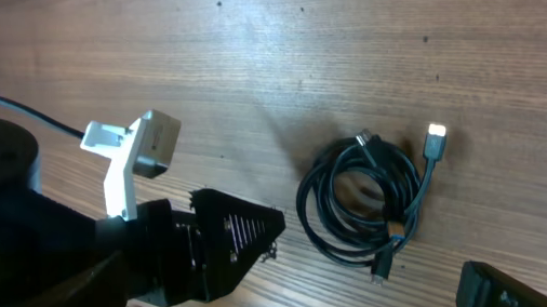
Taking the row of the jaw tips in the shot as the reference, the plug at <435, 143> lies above it.
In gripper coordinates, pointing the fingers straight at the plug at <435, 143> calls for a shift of 4.2 inches right and 1.6 inches down.
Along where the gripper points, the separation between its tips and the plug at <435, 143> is 7.2 inches.
